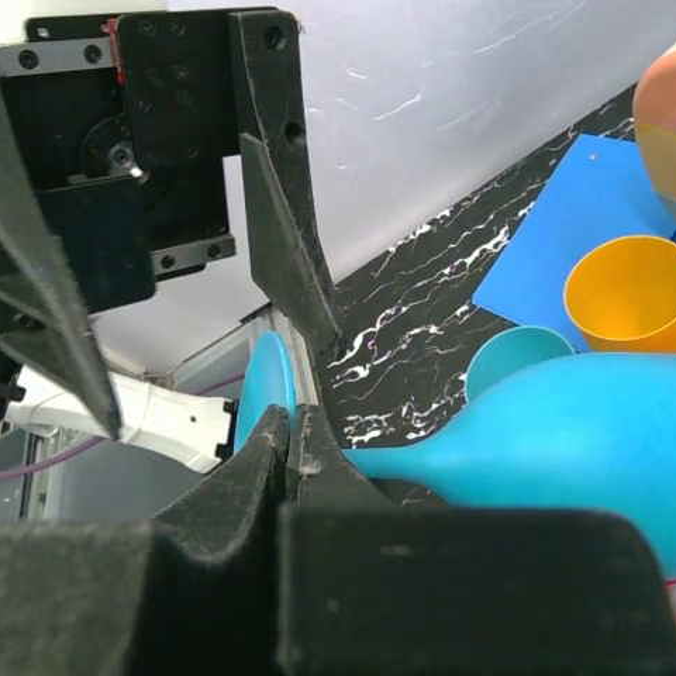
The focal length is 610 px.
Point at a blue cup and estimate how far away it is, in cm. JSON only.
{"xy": [524, 345], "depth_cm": 45.0}
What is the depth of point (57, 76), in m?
0.198
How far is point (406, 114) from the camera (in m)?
0.716
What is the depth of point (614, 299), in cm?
46.6
